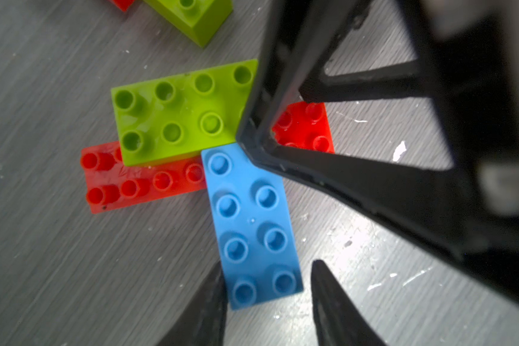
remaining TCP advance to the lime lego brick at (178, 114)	19 mm.
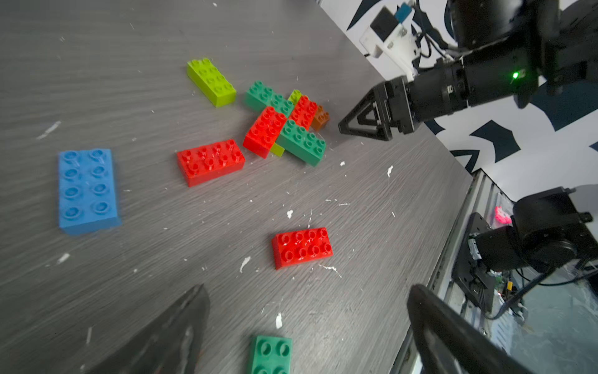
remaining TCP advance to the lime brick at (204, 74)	253 mm.
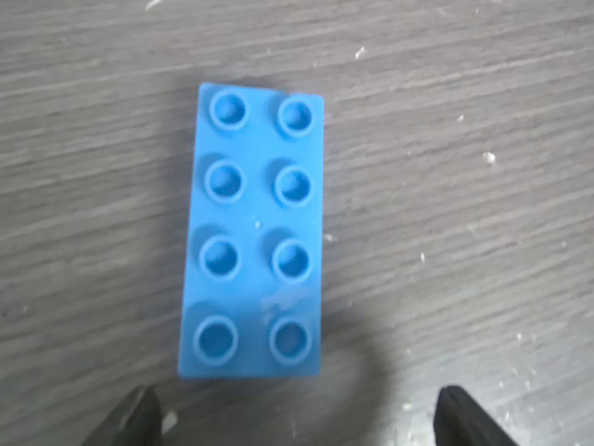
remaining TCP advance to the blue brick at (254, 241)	15 mm.
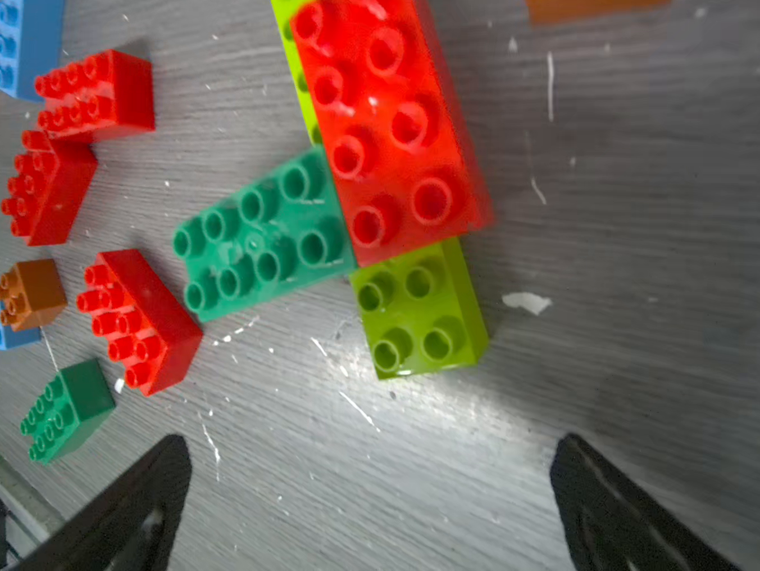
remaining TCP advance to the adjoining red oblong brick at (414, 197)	21 mm.
